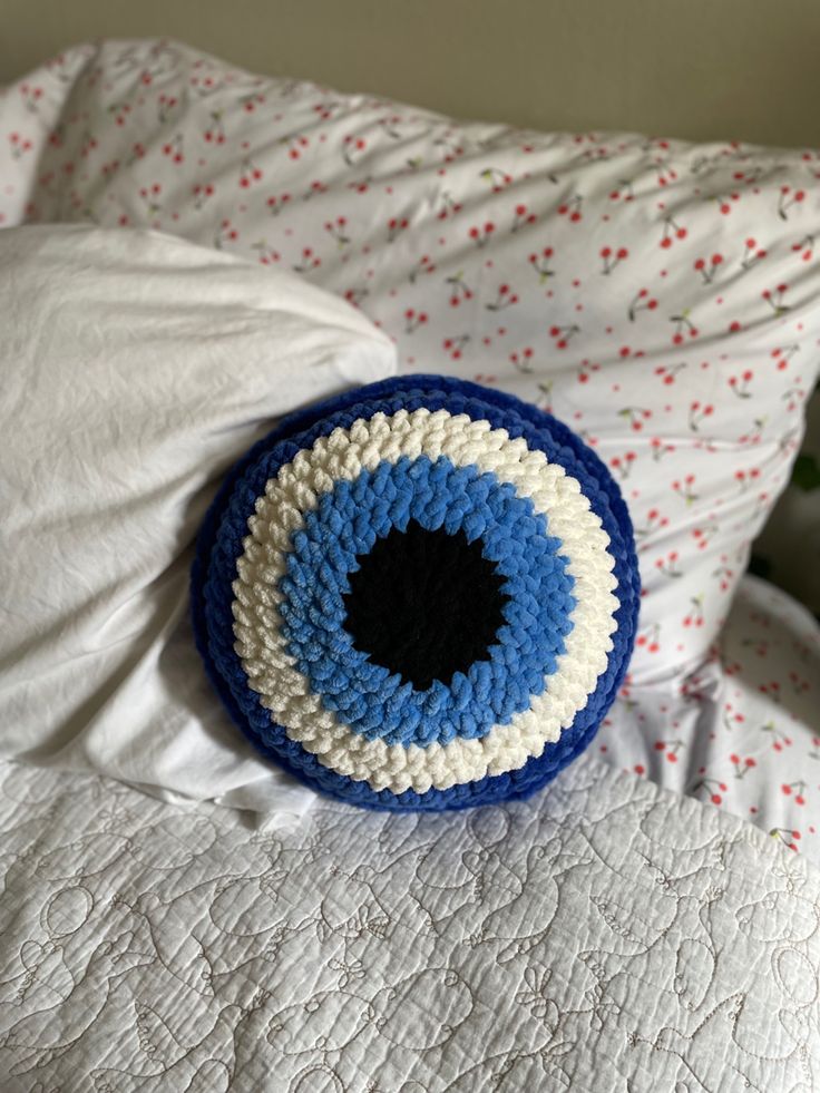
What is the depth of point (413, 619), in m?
0.663
